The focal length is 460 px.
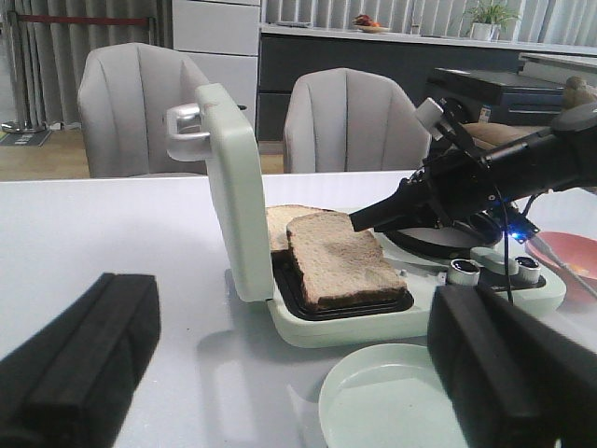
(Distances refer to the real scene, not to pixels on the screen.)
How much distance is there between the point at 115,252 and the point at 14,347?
19.6 centimetres

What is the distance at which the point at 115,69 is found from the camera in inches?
61.75

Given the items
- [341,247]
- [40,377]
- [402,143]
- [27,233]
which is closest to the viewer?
[40,377]

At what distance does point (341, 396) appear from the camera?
0.42 meters

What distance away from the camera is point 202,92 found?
494 millimetres

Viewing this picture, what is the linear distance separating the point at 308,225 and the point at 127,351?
0.46 m

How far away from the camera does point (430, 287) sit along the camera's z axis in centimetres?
50.4

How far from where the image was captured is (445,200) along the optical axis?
451 millimetres

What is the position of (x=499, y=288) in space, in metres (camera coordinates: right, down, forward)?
(0.221, 0.095, 0.509)

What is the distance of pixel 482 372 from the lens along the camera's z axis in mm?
82

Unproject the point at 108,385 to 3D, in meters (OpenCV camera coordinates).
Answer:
(-0.032, 0.030, 0.077)

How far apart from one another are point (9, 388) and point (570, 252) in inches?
29.15

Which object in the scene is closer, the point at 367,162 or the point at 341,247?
the point at 341,247

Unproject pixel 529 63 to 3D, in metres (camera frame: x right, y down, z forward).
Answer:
(1.234, -0.746, 2.475)

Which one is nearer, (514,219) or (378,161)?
(514,219)

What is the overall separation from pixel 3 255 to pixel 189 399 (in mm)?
363

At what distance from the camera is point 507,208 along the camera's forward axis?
1.498 ft

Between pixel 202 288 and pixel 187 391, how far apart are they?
0.16 meters

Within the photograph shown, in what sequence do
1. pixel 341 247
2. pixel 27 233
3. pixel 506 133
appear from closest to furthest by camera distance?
1. pixel 341 247
2. pixel 27 233
3. pixel 506 133

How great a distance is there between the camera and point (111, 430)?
0.267 ft

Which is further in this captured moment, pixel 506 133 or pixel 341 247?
pixel 506 133

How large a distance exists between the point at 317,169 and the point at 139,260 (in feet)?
2.98

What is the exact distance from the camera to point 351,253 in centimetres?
50.4
